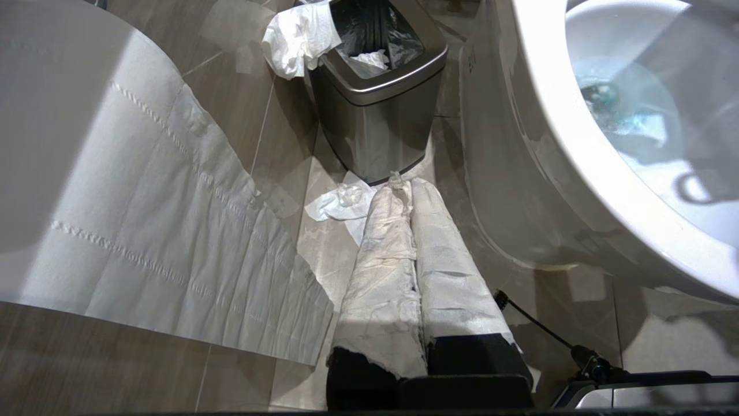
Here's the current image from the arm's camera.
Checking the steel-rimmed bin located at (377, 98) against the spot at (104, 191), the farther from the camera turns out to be the steel-rimmed bin located at (377, 98).
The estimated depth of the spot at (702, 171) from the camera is 47.5 cm.
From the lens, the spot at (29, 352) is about 21.2 cm away.
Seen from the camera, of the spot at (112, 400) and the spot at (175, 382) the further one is the spot at (175, 382).
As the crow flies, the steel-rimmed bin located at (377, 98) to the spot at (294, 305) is 31.2 cm.
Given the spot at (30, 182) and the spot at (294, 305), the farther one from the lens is the spot at (294, 305).
